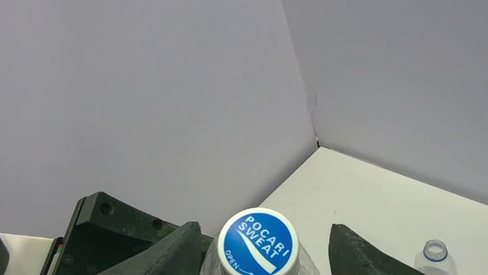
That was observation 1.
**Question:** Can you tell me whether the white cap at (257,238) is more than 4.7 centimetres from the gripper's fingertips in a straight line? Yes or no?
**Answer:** No.

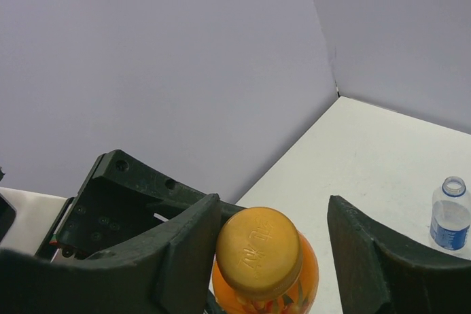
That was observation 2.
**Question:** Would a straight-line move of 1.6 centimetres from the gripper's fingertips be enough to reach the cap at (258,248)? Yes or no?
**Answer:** No.

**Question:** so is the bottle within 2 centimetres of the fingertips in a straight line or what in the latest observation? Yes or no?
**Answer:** No.

